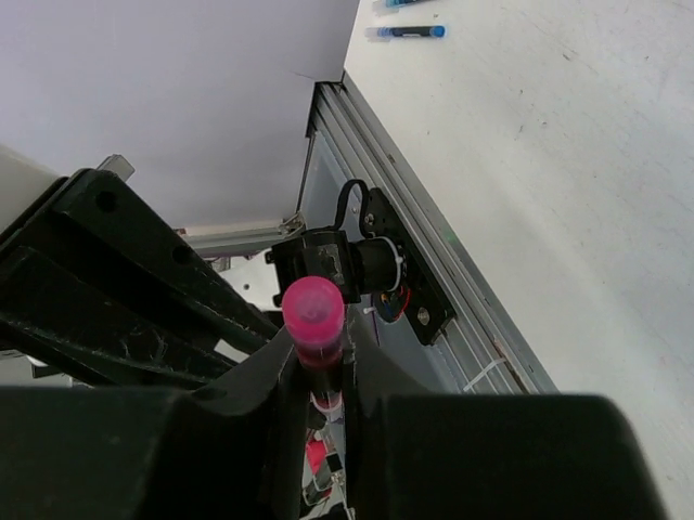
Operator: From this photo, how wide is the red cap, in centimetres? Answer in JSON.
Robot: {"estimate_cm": 1.2}
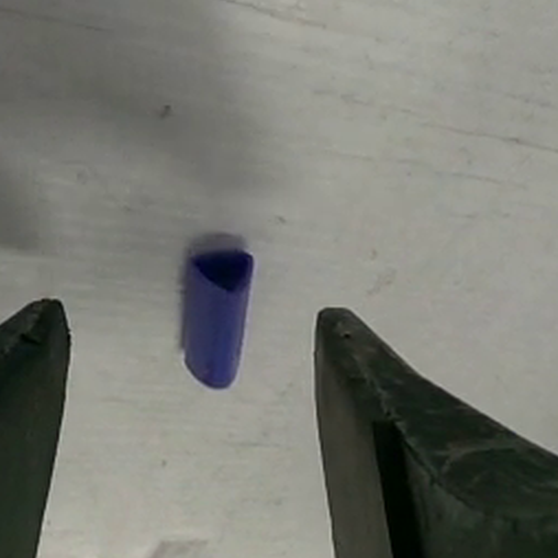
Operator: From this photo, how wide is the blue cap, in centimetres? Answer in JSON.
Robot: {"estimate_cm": 1.4}
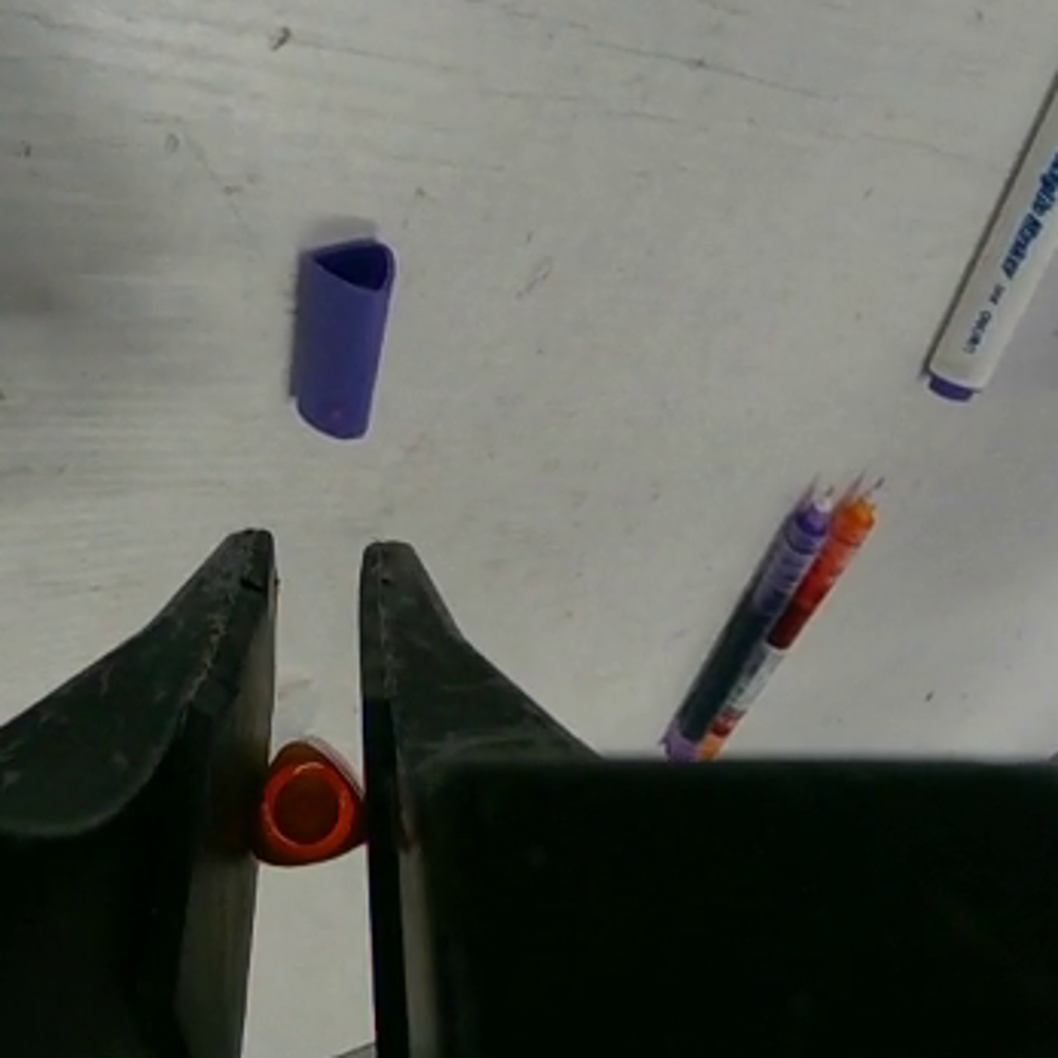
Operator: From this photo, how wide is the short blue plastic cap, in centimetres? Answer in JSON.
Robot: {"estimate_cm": 1.4}
